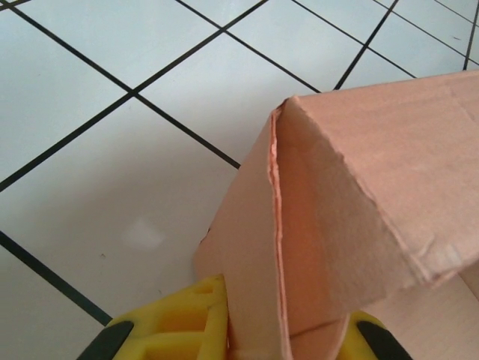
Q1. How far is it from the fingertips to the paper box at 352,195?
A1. 52 millimeters.

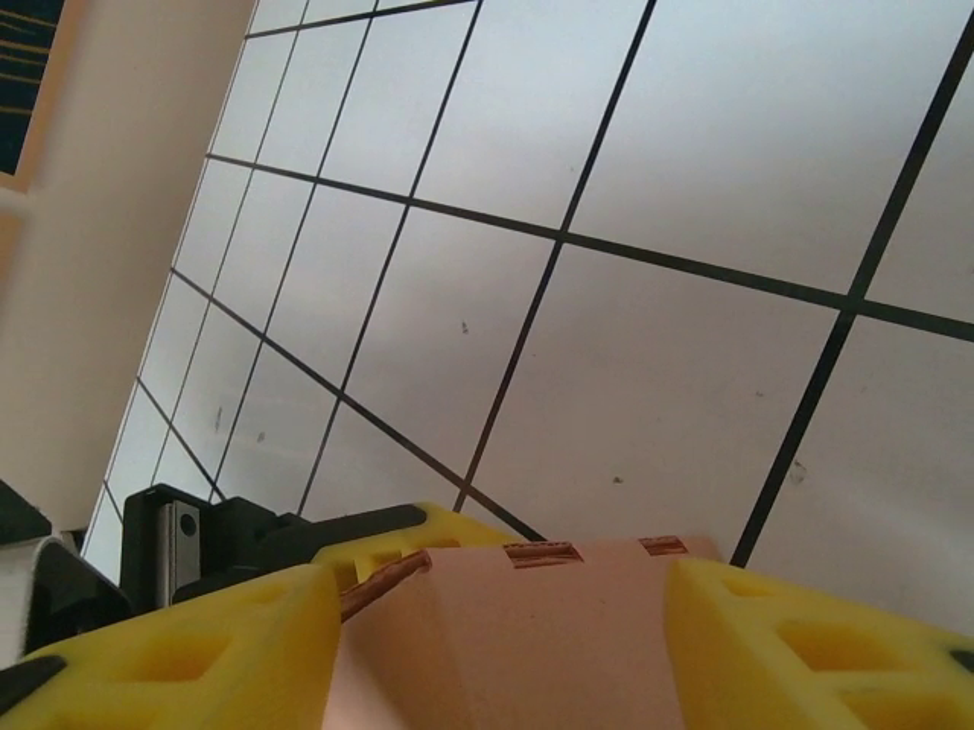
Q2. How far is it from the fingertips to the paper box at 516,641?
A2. 11 millimeters.

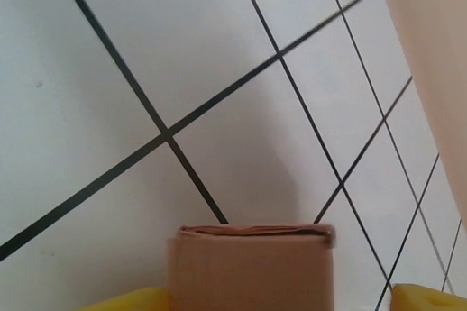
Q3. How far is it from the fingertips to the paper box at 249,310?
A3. 11 millimeters.

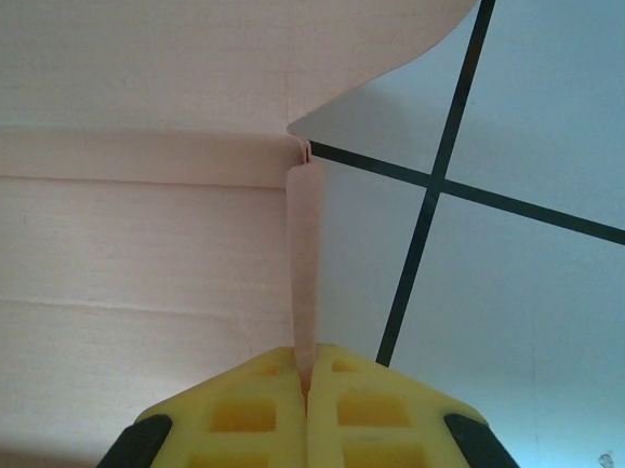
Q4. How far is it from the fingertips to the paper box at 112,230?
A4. 71 millimeters.

